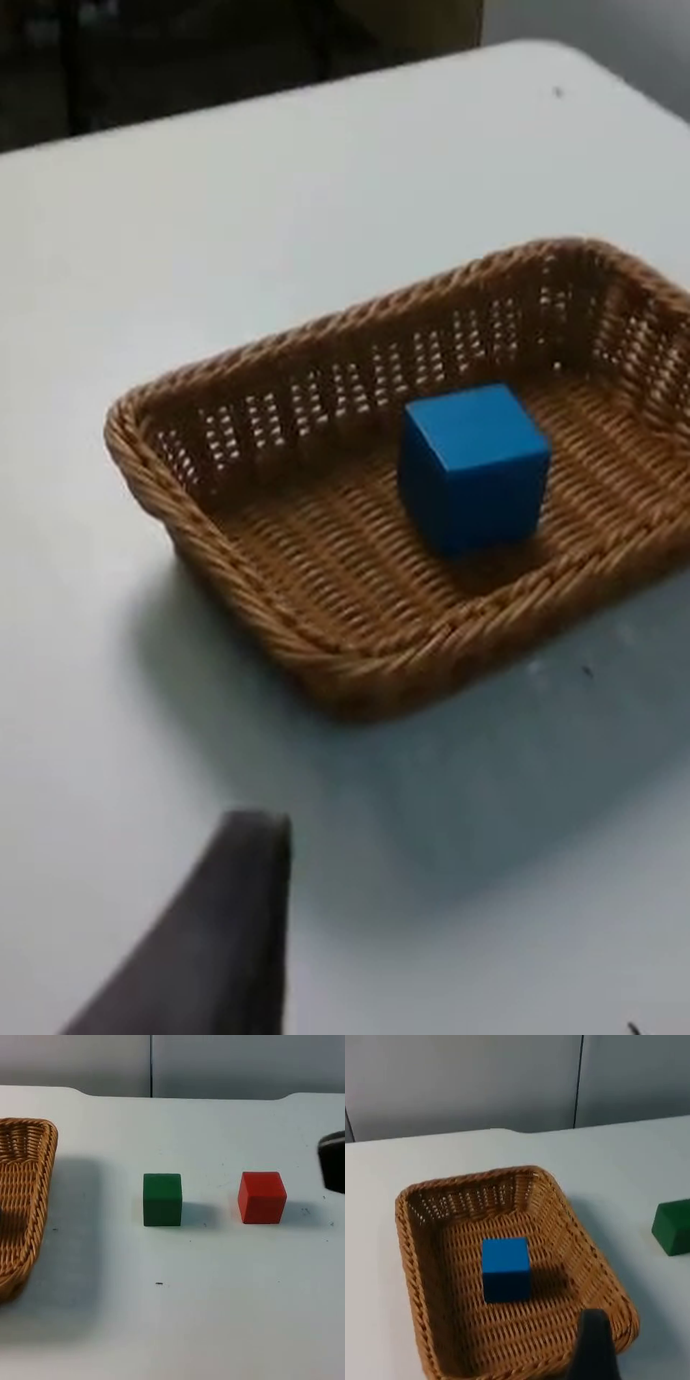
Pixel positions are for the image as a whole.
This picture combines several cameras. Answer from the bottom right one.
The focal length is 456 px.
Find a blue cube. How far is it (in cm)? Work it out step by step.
Position in the image: (505, 1269)
Endpoints: (504, 1238), (508, 1302)
Span in pixels = √((508 − 504)² + (1302 − 1238)²) = 64 px
Actual span ≈ 6.9 cm
Depth = focal length × actual span ÷ span in pixels = 456 × 6.9 ÷ 64 = 49.2 cm
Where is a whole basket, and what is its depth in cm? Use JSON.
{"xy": [563, 1224], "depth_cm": 54.1}
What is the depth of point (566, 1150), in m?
0.772
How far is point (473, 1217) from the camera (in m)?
0.611
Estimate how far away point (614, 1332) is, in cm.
41.9
